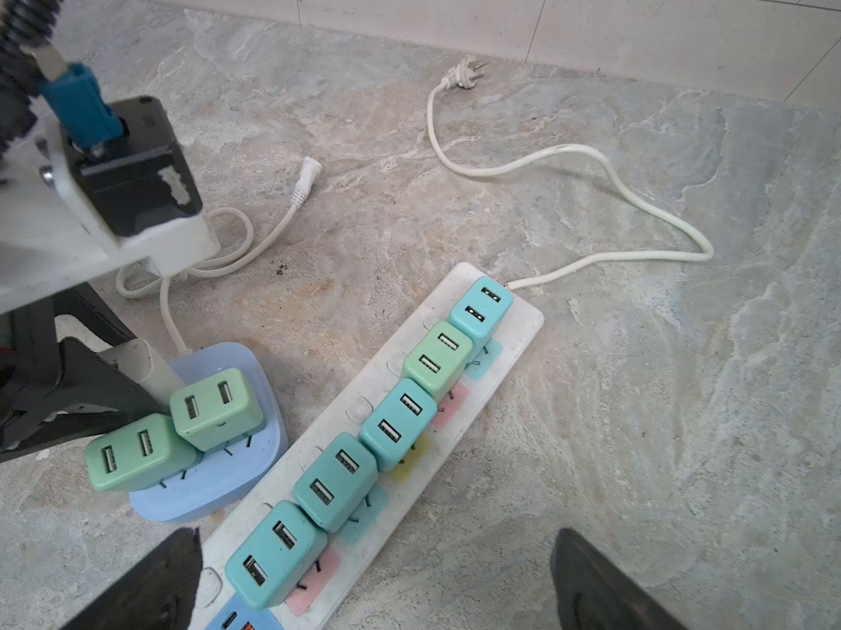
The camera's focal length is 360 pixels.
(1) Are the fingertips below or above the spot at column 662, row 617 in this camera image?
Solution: In the camera image, the fingertips are above the spot at column 662, row 617.
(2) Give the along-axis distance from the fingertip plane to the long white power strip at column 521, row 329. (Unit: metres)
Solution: About 0.182m, forward only.
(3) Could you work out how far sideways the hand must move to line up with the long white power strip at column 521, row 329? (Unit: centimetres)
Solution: It's 11.0cm right.
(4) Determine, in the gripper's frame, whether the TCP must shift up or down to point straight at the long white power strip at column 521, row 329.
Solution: You'd move down.
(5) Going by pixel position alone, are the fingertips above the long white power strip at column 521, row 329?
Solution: No.
